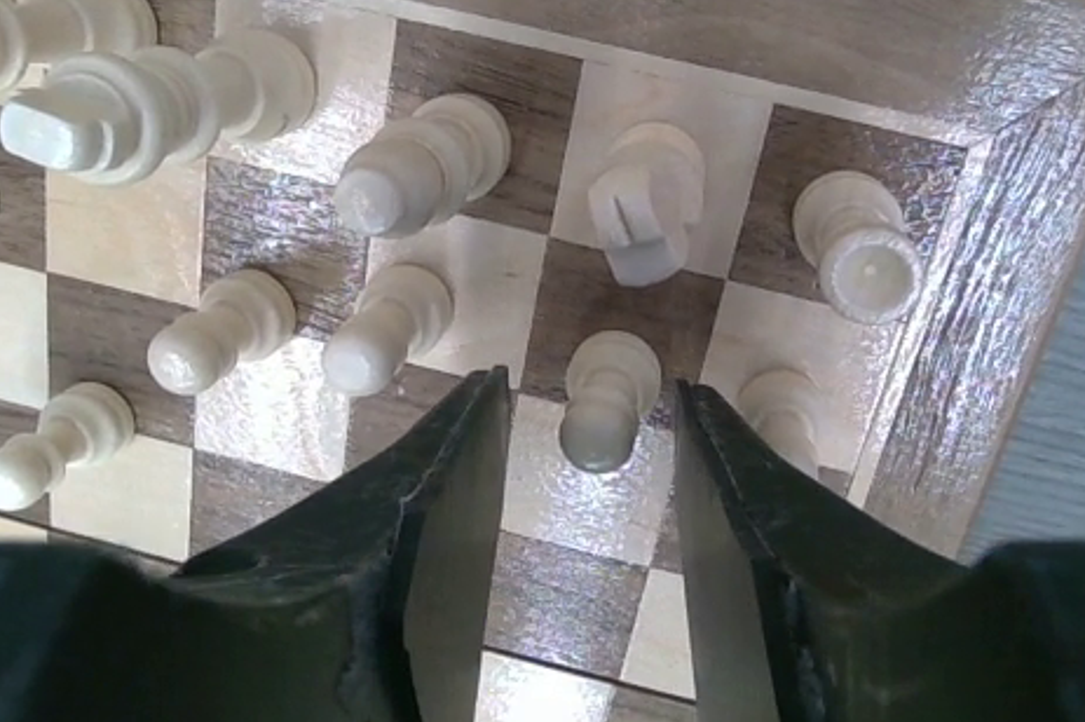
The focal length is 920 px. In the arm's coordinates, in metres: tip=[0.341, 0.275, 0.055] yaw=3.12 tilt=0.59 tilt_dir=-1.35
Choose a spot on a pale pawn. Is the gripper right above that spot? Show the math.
Pale pawn: pixel (242, 317)
Where the gripper would land: (586, 402)
Gap right in the image ≈ -0.058 m
Gap up in the image ≈ 0.012 m
Image right, in the arm's axes = (cos(yaw), sin(yaw)) = (cos(3.12), sin(3.12)) = (-1.000, 0.022)
Image up, in the arm's axes = (-sin(yaw), cos(yaw)) = (-0.022, -1.000)
Move = gap right * image right + gap up * image up = -0.058 * (-1.000, 0.022) + 0.012 * (-0.022, -1.000) = (0.058, -0.013) m
Goal = tip + move = (0.341, 0.275) + (0.058, -0.013) = (0.399, 0.262) m
Length of the move = sqrt(0.058^2 + (-0.013)^2) = 0.059 m
Lined up (within 0.02 m)? 0.059 >= 0.02, so no
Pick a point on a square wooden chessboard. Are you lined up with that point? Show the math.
Square wooden chessboard: pixel (596, 10)
Where the gripper would land: (586, 402)
Gap right in the image ≈ 0.000 m
Gap up in the image ≈ 0.061 m
Image right, in the arm's axes = (cos(yaw), sin(yaw)) = (cos(3.12), sin(3.12)) = (-1.000, 0.022)
Image up, in the arm's axes = (-sin(yaw), cos(yaw)) = (-0.022, -1.000)
Move = gap right * image right + gap up * image up = 0.000 * (-1.000, 0.022) + 0.061 * (-0.022, -1.000) = (-0.001, -0.061) m
Goal = tip + move = (0.341, 0.275) + (-0.001, -0.061) = (0.340, 0.214) m
Length of the move = sqrt((-0.001)^2 + (-0.061)^2) = 0.061 m
Lined up (within 0.02 m)? 0.061 >= 0.02, so no
